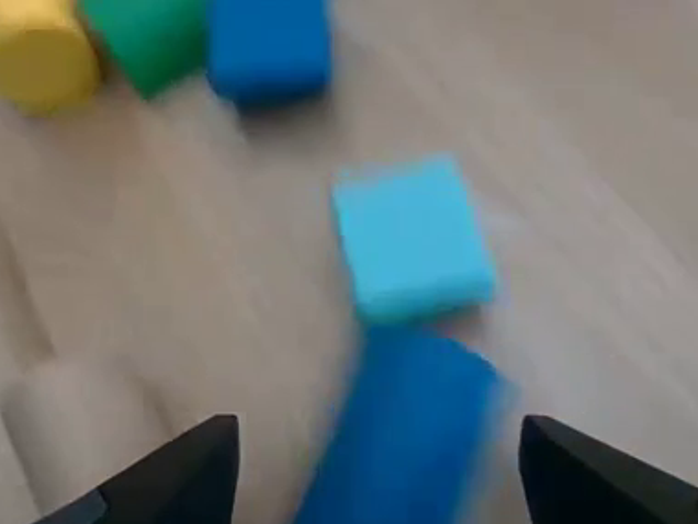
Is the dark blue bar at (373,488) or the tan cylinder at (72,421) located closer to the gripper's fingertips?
the dark blue bar

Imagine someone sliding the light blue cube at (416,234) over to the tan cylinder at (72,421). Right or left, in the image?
left

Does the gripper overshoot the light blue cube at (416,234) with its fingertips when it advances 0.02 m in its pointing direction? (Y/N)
N

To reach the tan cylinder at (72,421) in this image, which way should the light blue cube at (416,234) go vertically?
down

